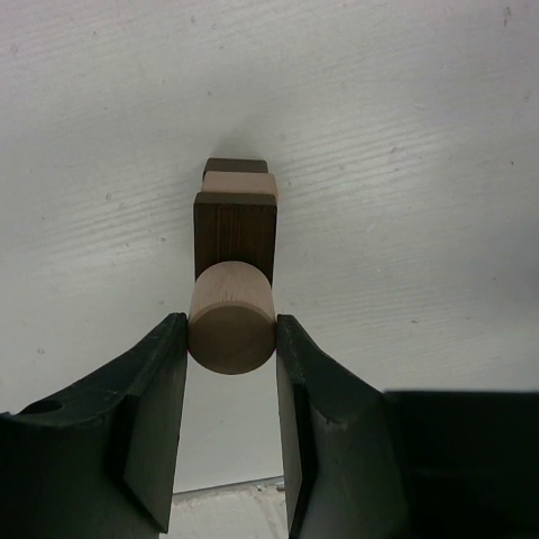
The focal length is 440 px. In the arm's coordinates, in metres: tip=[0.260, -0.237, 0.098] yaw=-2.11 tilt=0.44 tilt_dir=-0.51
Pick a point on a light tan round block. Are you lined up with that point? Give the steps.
Light tan round block: pixel (230, 326)
Spot straight below the gripper: (227, 345)
Error right in the image: about 0.001 m
Error up in the image: about 0.011 m
Image right, in the arm's axes = (cos(yaw), sin(yaw)) = (cos(-2.11), sin(-2.11)) = (-0.513, -0.858)
Image up, in the arm's axes = (-sin(yaw), cos(yaw)) = (0.858, -0.513)
Move = error right * image right + error up * image up = 0.001 * (-0.513, -0.858) + 0.011 * (0.858, -0.513) = (0.009, -0.007) m
New position = tip + move = (0.260, -0.237) + (0.009, -0.007) = (0.269, -0.244) m
Length of the move = sqrt(0.009^2 + (-0.007)^2) = 0.011 m
Lined up (within 0.02 m)? 0.011 < 0.02, so yes
